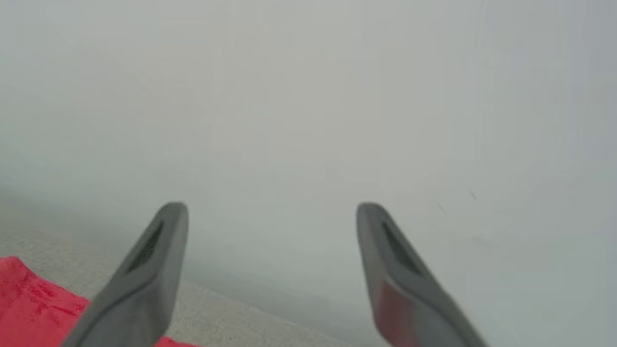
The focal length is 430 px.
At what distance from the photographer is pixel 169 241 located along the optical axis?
8.9cm

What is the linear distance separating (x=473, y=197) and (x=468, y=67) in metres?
0.132

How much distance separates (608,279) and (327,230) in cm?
28.9

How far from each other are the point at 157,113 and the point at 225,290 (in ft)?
0.858

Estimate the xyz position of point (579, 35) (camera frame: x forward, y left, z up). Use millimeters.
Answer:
(370, -221, 113)

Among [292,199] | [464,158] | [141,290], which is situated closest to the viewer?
[141,290]

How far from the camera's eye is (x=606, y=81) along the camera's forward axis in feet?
1.241

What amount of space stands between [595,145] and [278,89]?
29.9cm

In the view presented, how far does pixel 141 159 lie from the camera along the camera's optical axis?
0.531m

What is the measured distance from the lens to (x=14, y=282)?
1.193ft

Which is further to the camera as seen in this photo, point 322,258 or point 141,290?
point 322,258

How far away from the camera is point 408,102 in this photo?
42.6 centimetres

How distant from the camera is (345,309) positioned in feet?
1.798

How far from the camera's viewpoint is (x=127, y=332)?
6.8 centimetres

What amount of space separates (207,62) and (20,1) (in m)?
0.254

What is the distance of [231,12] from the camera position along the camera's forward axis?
431mm

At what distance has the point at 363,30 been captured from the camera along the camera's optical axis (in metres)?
0.409

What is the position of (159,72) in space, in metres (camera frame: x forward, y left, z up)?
(0.476, 0.170, 0.116)

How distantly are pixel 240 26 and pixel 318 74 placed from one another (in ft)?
0.306

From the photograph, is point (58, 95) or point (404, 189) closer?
point (404, 189)

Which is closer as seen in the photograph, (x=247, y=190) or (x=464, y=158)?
(x=464, y=158)

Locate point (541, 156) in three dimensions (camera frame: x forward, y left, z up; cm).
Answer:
(41.7, -21.5, 1.6)

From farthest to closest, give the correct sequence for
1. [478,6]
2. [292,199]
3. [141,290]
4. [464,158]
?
[292,199] → [464,158] → [478,6] → [141,290]
